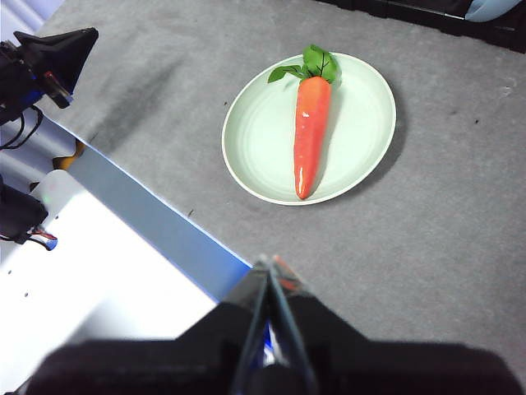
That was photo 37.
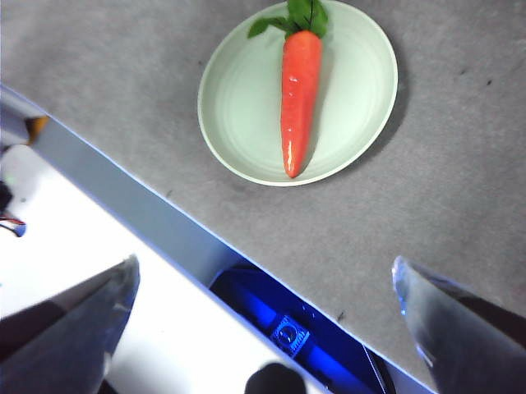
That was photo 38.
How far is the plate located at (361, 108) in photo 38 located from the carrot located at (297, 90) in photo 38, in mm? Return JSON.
{"result_mm": 67}

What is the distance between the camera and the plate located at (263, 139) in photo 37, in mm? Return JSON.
{"result_mm": 455}

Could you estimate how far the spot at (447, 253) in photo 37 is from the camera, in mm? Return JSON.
{"result_mm": 342}

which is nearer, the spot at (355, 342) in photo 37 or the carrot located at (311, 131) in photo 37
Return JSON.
{"result": "spot at (355, 342) in photo 37"}

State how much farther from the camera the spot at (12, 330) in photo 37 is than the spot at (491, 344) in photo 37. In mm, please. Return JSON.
{"result_mm": 156}

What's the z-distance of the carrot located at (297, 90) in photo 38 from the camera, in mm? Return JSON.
{"result_mm": 345}

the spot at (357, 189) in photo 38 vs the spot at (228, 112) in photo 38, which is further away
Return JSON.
{"result": "spot at (228, 112) in photo 38"}

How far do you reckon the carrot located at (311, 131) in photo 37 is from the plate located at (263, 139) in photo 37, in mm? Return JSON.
{"result_mm": 77}

